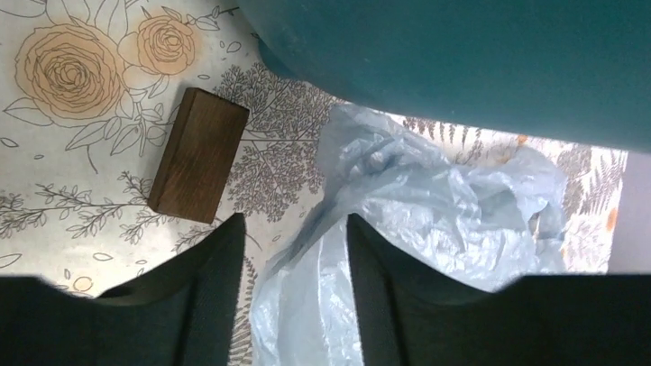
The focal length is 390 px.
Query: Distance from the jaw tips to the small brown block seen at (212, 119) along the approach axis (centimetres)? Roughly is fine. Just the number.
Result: 5
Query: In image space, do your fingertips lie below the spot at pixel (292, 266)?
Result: no
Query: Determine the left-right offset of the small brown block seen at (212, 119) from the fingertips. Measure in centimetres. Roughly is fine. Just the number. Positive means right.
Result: -4
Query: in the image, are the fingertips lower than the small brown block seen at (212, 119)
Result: yes
